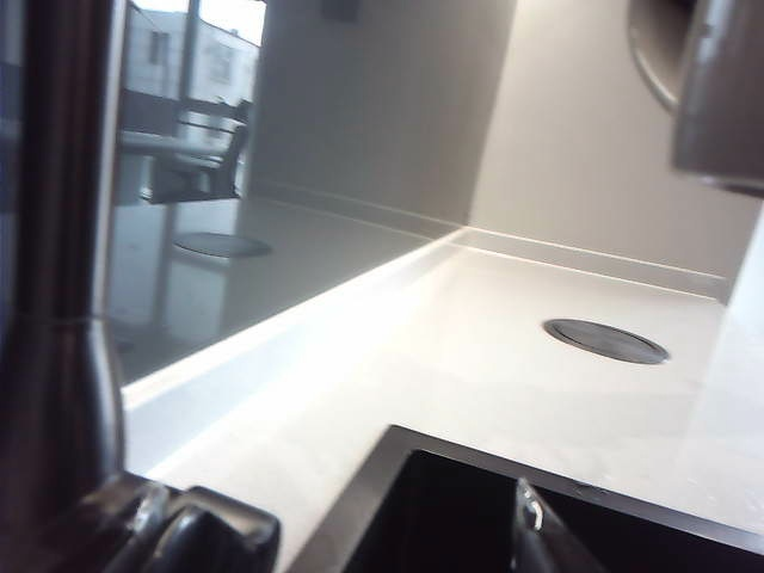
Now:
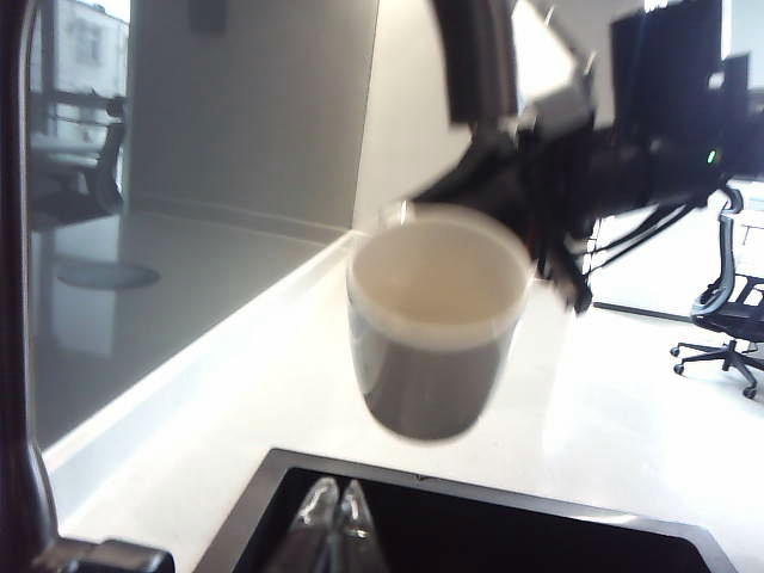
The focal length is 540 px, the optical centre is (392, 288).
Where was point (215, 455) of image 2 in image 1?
[324, 424]
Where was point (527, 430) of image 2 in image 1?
[707, 448]
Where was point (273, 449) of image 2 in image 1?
[393, 426]
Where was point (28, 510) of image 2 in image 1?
[84, 417]
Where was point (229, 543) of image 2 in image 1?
[341, 529]
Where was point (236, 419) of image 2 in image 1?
[348, 390]
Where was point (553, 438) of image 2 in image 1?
[744, 462]
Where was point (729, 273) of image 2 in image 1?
out of view
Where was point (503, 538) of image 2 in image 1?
out of view
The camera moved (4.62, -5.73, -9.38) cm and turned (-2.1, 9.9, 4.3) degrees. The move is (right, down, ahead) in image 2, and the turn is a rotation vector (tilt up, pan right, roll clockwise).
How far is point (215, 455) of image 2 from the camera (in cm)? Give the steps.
In image 1: (324, 424)
Lens distortion: small
Corrected for the turn = (324, 424) rotated by (2.1, -9.9, -4.3) degrees = (237, 416)
Disparity in y = 416 - 455 = -39 px
Pixels from centre = 416 - 288 = 128 px
Depth = (focal length * move down - pixels from centre * move ahead) / disparity = (540 * (-5.73) - 128 * (-9.38)) / (-39) = (-3094.2 - (-1200.64)) / (-39) = -1893.56 / (-39) = 48.6 cm
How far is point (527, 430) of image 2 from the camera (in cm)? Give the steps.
In image 1: (707, 448)
Lens distortion: small
Corrected for the turn = (707, 448) rotated by (2.1, -9.9, -4.3) degrees = (599, 396)
Disparity in x = 599 - 527 = 72 px
Pixels from centre = 599 - 392 = 207 px
Depth = (focal length * move right - pixels from centre * move ahead) / disparity = (540 * 4.62 - 207 * (-9.38)) / 72 = (2494.8 - (-1941.66)) / 72 = 4436.46 / 72 = 61.6 cm
